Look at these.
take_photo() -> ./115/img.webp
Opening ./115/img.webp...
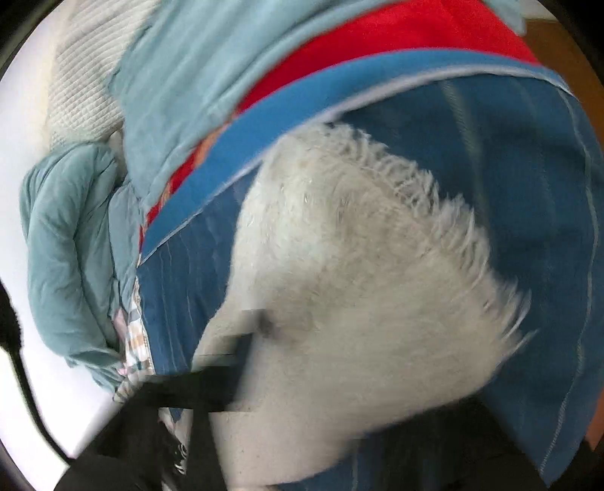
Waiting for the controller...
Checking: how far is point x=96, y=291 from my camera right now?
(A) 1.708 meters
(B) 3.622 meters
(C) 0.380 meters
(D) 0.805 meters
(C)
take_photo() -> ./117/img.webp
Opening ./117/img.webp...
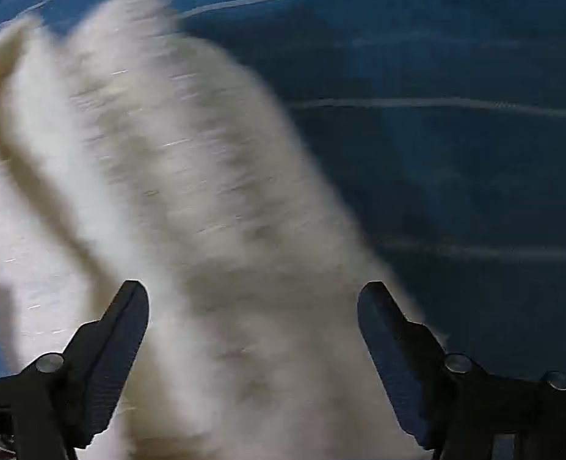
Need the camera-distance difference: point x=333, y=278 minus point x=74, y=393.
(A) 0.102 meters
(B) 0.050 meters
(A)
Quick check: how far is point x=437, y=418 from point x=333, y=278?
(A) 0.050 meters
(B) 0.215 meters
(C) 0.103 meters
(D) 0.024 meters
(C)
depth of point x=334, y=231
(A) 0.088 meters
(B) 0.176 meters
(B)
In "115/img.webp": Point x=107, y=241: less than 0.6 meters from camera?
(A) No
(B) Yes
(B)
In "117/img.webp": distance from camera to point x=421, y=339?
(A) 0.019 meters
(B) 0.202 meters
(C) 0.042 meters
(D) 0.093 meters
(D)
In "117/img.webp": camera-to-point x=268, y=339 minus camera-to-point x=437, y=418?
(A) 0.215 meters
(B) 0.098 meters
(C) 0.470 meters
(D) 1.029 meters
(B)
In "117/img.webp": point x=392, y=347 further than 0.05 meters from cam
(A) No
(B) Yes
(B)
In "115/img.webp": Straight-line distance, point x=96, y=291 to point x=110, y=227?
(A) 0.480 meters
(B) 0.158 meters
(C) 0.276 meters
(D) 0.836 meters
(B)
